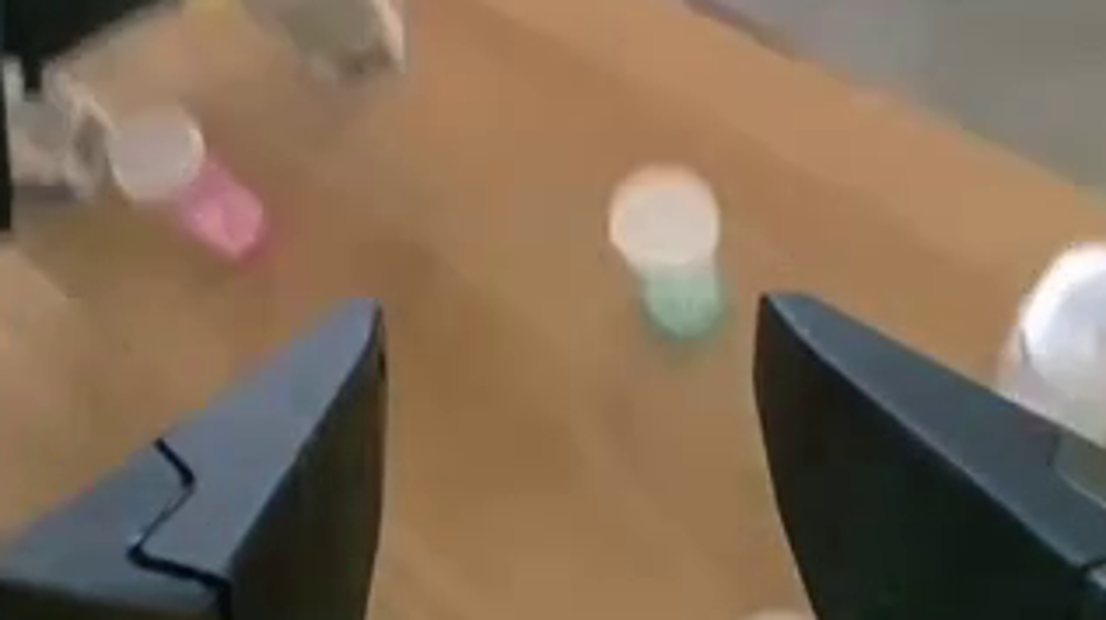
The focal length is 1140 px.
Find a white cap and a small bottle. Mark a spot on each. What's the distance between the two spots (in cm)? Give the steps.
White cap: pixel (663, 218), depth ≈ 27.9 cm
Small bottle: pixel (1100, 341), depth ≈ 24.2 cm
Difference in the image plane ≈ 9.1 cm
Depth difference = 27.9 - 24.2 = 3.7 cm
Distance = √(difference in the image plane² + depth difference²) = √(9.1² + 3.7²) = 9.8 cm
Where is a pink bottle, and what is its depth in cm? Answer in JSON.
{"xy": [166, 173], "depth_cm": 32.1}
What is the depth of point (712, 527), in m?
0.302
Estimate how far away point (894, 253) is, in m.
0.322
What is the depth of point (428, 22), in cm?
39.9
